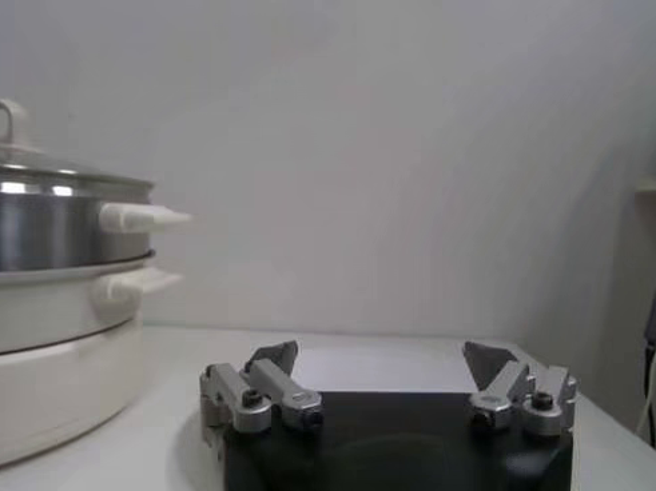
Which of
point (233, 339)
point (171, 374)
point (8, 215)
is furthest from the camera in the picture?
point (233, 339)

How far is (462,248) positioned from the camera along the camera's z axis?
72.5cm

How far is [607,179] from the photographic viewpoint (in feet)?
2.330

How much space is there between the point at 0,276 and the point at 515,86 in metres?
0.710

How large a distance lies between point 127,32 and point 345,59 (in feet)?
1.106

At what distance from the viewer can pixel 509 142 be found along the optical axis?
0.704 m

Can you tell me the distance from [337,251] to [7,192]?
47.7cm

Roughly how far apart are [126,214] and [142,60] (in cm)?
43.6

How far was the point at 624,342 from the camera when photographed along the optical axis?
74.2cm

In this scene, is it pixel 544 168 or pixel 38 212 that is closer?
pixel 38 212

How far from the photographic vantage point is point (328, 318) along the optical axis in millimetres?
740

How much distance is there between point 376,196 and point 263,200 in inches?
7.17

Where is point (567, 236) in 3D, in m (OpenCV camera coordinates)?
(0.412, -0.015, 0.722)

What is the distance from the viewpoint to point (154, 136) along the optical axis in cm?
70.8

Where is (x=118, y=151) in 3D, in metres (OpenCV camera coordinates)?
(-0.328, -0.148, 0.712)

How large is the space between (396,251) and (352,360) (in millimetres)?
212

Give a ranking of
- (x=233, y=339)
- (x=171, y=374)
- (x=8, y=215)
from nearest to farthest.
(x=8, y=215) → (x=171, y=374) → (x=233, y=339)

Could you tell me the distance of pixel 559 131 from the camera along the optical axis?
2.301 ft

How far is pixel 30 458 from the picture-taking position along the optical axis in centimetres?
35.4

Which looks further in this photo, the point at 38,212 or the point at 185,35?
the point at 185,35

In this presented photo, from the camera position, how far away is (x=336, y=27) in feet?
2.255

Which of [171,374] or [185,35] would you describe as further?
[185,35]

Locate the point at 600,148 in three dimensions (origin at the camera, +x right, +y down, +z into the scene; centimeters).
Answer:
(46.2, -16.4, 70.5)
